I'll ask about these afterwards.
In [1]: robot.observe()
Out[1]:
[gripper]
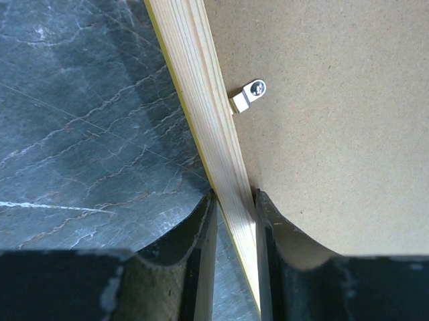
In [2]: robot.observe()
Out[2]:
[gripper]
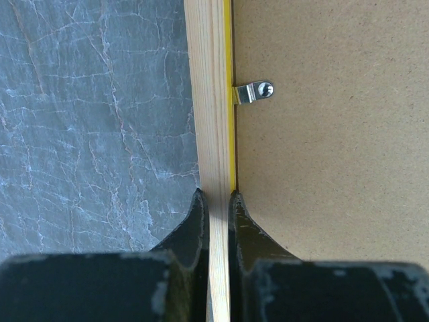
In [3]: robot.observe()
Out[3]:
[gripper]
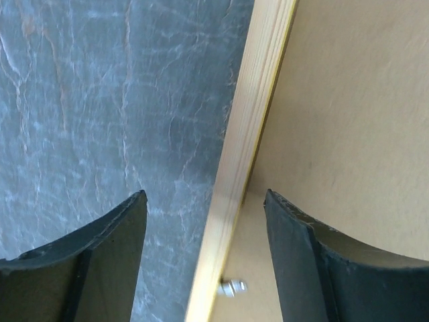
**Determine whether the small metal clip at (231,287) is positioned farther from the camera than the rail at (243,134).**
Yes.

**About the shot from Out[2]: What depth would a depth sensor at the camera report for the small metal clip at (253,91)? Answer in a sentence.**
It's 0.123 meters away.

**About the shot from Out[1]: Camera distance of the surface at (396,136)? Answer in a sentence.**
It's roughly 0.170 meters from the lens.

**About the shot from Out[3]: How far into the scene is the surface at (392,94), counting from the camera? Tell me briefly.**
Somewhere near 0.127 meters.

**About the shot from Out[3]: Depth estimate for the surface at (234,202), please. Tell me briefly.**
Depth: 0.168 meters.

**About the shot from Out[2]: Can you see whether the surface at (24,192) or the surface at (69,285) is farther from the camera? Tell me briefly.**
the surface at (24,192)

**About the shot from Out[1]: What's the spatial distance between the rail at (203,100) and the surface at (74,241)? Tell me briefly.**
roughly 0.093 meters

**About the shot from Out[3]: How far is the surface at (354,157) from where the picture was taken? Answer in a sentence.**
It's 0.139 meters away.

